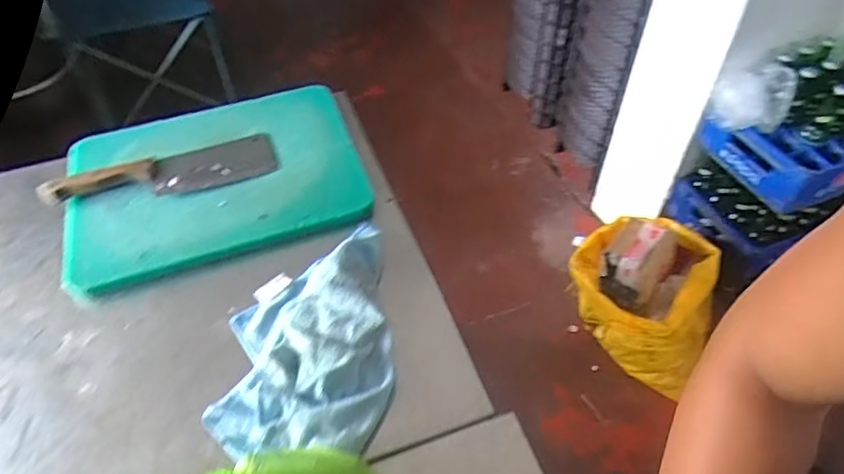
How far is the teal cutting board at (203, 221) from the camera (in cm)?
79.3
